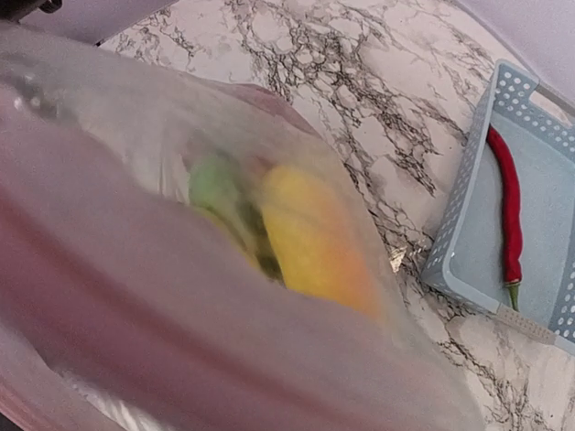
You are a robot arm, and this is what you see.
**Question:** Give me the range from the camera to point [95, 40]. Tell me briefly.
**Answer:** Somewhere near 20.1 in.

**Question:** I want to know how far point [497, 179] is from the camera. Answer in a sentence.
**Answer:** Its depth is about 13.1 in.

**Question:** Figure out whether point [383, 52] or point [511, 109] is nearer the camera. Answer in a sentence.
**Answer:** The nearer one is point [511, 109].

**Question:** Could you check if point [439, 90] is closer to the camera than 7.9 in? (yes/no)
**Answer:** No.

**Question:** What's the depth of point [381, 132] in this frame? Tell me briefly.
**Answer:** Close to 14.3 in.

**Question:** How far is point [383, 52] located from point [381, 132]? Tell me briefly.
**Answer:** Roughly 5.7 in in a straight line.

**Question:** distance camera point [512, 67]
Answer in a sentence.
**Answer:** It's about 11.4 in away.

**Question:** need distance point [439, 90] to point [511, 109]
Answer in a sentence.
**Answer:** That's roughly 4.2 in.

